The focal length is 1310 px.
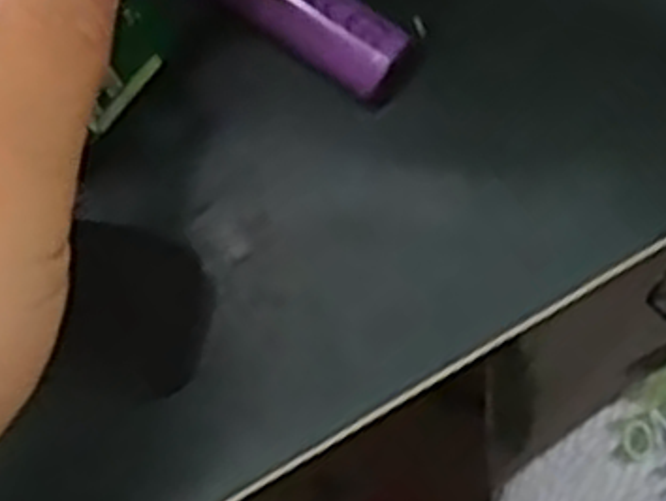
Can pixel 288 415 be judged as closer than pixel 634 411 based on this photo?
Yes

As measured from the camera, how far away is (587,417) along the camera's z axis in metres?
0.52

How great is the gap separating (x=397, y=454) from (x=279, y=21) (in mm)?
682

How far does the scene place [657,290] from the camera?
1.647 feet

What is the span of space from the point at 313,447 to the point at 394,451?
2.147 feet

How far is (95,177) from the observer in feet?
0.99

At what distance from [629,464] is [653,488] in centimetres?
1.4

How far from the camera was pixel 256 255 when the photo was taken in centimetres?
30.6

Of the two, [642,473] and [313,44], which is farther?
[642,473]

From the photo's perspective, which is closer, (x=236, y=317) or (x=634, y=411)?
(x=236, y=317)

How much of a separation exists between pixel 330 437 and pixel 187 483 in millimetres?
35

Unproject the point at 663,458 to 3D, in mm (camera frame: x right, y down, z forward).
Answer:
(120, 75, 484)

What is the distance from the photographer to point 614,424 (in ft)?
1.65

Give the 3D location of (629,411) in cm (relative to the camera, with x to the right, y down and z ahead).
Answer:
(11.1, 6.0, 50.0)

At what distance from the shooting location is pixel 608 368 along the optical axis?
1.687 feet

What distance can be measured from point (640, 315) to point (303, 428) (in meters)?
0.24

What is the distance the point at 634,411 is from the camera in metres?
0.50

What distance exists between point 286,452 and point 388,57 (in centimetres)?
9.3

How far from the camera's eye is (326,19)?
0.30 meters

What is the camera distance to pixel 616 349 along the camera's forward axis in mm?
512

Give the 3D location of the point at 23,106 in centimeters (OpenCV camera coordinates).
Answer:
(-4.8, -2.2, 20.2)
